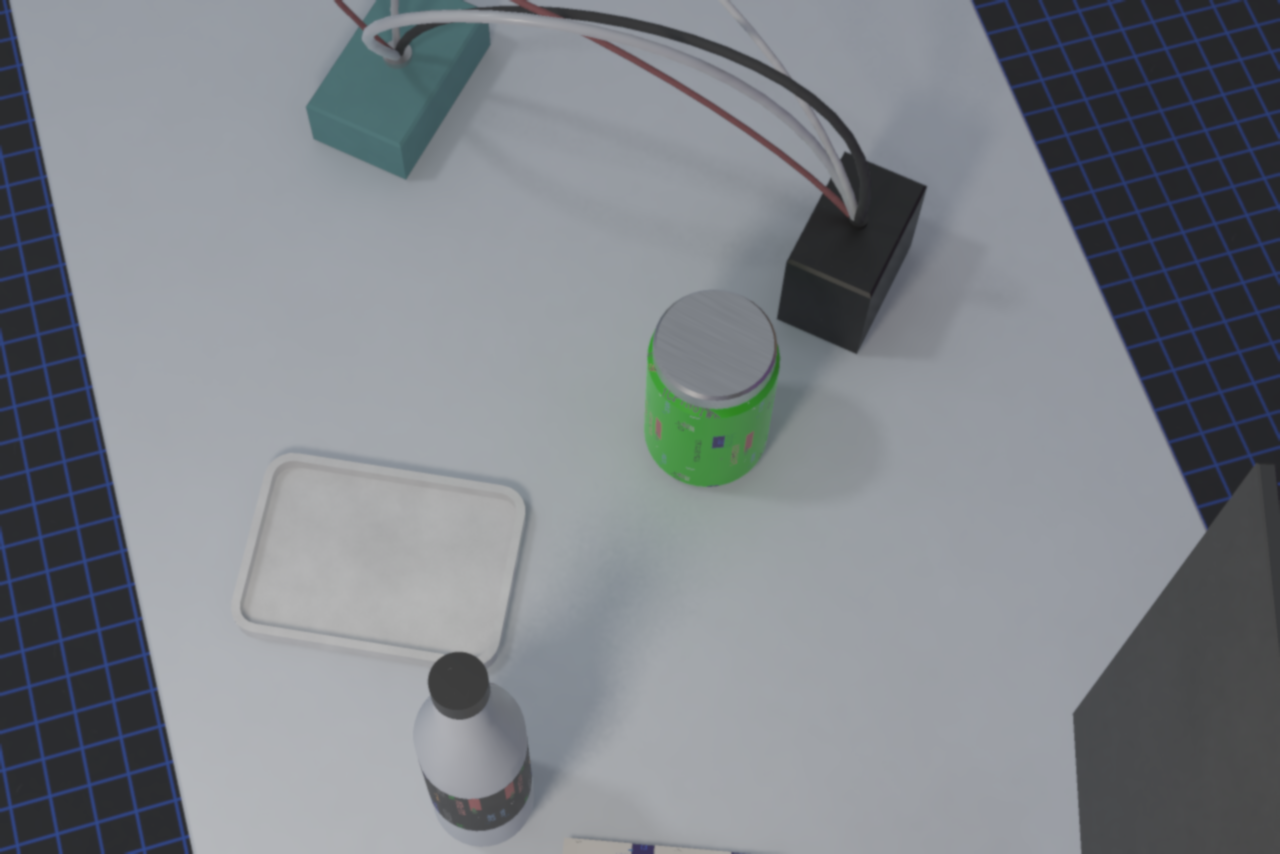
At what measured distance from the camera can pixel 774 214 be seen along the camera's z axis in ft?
4.538

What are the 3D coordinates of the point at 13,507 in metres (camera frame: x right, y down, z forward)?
(-0.665, 0.085, 2.179)

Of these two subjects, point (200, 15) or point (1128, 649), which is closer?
point (1128, 649)

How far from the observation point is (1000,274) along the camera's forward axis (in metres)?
1.367

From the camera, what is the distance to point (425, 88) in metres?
1.368

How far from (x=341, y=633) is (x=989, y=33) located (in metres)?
1.461

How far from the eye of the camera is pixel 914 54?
1.438 metres

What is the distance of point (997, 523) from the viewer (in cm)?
129.4

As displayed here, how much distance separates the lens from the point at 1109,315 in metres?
1.356

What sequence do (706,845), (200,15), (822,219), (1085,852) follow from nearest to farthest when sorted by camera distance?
(1085,852) → (706,845) → (822,219) → (200,15)

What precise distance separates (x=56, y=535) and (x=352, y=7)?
3.037ft

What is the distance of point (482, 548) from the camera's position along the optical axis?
127.8cm

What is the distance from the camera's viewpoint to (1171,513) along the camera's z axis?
1.298 metres

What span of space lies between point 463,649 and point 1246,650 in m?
0.547

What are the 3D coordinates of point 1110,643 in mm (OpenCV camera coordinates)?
(289, 133, 1262)

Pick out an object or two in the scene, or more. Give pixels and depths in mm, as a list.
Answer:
- tray (379,561): 1274 mm
- jar (710,387): 1185 mm

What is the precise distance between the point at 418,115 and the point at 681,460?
0.300 meters

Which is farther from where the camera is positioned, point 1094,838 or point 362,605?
point 362,605
